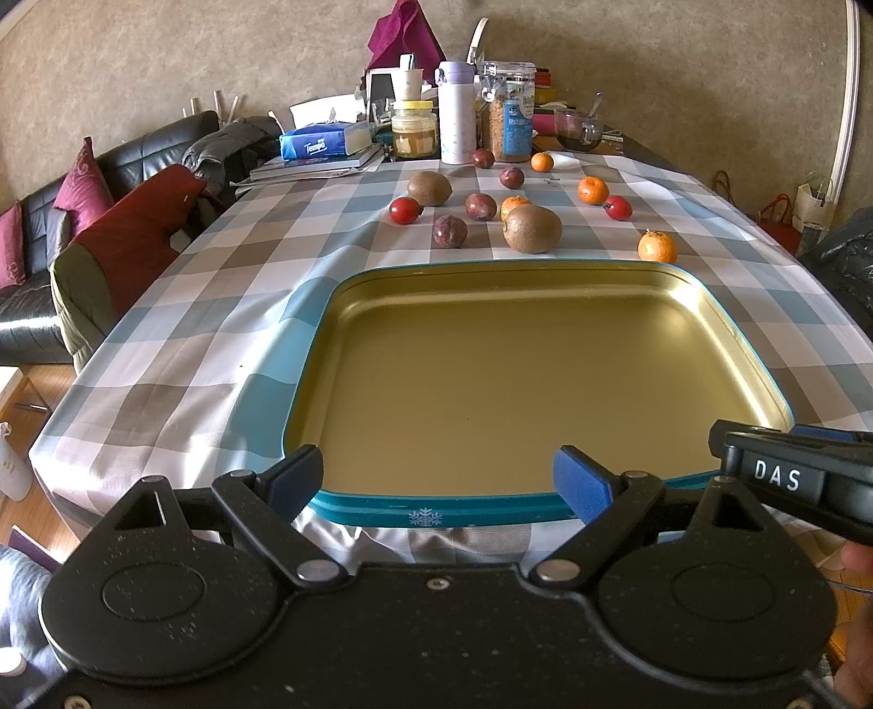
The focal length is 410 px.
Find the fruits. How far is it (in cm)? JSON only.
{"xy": [531, 227], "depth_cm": 37.3}
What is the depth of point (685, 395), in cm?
24.6
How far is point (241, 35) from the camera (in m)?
1.273
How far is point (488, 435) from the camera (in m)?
0.235
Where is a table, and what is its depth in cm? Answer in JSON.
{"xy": [180, 349], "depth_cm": 31.5}
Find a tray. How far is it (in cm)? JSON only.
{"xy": [437, 515], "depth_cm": 17.5}
